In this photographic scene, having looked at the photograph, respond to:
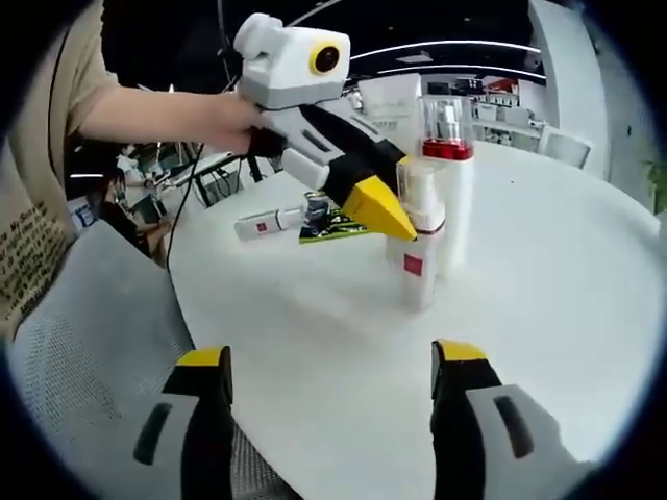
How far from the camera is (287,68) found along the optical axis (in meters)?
0.103

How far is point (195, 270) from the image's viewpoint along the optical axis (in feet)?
1.018

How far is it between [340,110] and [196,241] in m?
0.405

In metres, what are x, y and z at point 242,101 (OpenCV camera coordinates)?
(-0.071, -0.120, 0.136)

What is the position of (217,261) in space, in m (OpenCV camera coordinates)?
(-0.181, 0.019, 0.316)

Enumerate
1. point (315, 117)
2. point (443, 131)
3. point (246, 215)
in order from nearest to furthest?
point (443, 131), point (315, 117), point (246, 215)

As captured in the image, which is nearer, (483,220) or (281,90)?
(281,90)

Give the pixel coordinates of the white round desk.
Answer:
[541,281]

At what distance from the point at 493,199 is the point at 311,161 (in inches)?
13.94

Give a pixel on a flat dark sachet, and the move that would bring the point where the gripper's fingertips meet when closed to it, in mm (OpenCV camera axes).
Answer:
(336, 221), offset (-4, -99, 204)

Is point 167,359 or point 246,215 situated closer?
point 167,359

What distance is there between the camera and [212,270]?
29.9 centimetres

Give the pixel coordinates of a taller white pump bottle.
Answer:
(448, 173)

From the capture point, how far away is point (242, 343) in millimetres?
183

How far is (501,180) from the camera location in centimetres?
36.5

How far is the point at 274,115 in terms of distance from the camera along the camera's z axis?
0.128m

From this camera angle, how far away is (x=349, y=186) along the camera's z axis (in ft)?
0.406

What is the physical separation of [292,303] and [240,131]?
17.1cm

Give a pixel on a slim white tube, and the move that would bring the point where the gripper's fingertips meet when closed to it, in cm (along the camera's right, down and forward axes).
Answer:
[267,223], offset (-11.6, -9.9, 22.0)

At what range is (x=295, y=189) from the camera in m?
0.524

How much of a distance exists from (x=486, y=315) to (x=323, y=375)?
14.6 centimetres
